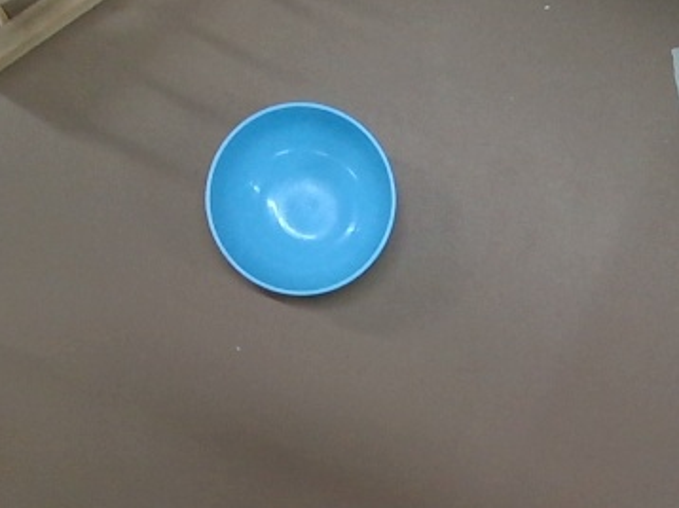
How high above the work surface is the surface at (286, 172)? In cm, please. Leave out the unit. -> 1.9
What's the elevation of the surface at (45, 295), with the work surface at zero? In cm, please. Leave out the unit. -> 0.0
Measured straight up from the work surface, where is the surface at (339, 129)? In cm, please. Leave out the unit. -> 3.8
